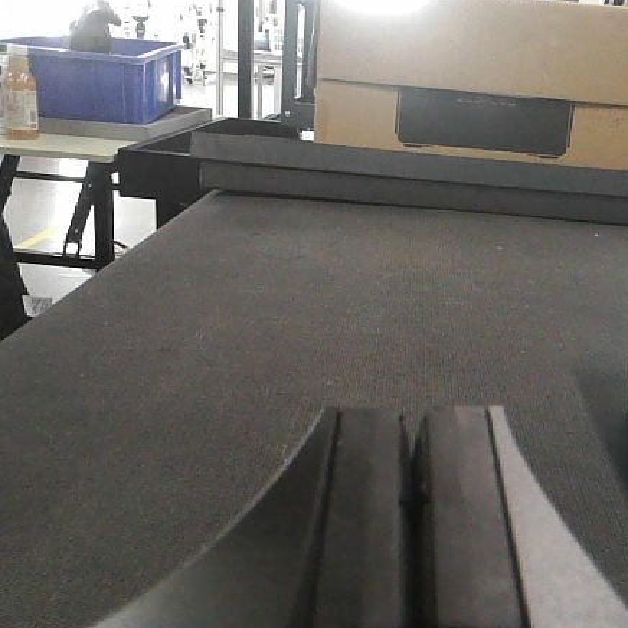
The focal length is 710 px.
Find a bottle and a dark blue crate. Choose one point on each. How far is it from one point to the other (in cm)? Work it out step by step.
Bottle: at (16, 87), depth ≈ 136.8 cm
Dark blue crate: at (92, 81), depth ≈ 145.6 cm
Difference in the image plane ≈ 11.2 cm
Depth difference = 145.6 − 136.8 = 8.8 cm
Straight-line distance = √(difference in the image plane² + depth difference²) = √(11.2² + 8.8²) = 14.2 cm
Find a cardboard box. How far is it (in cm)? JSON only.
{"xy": [487, 72], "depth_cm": 94.6}
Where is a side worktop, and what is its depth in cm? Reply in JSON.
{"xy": [55, 143], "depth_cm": 139.6}
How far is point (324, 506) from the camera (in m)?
0.08
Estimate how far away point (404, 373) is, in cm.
50.9
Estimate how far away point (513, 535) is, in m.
0.08
